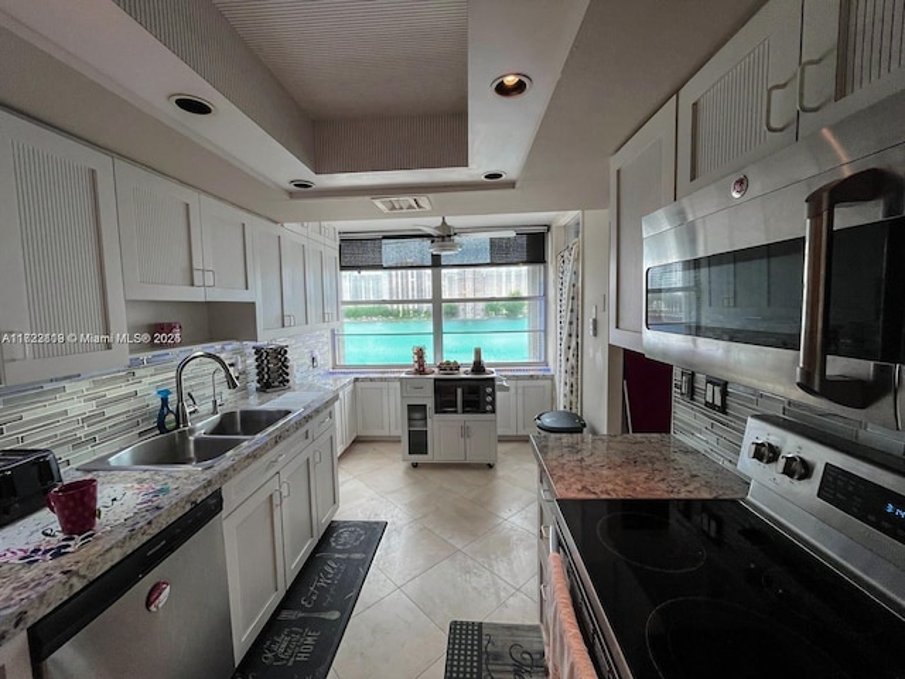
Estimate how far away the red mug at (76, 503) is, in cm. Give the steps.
Edge pixels: (73, 480), (73, 536)
Real size ≈ 14.7 cm
Size in the image = 536 − 480 = 56 px
Focal length ≈ 390 px
Depth = focal length × real size ÷ size in the image = 390 × 14.7 ÷ 56 = 102.4 cm
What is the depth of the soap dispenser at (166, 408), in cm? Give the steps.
Edge pixels: (165, 388), (165, 433)
Real size ≈ 22.3 cm
Size in the image = 433 − 388 = 45 px
Depth = focal length × real size ÷ size in the image = 390 × 22.3 ÷ 45 = 193.3 cm
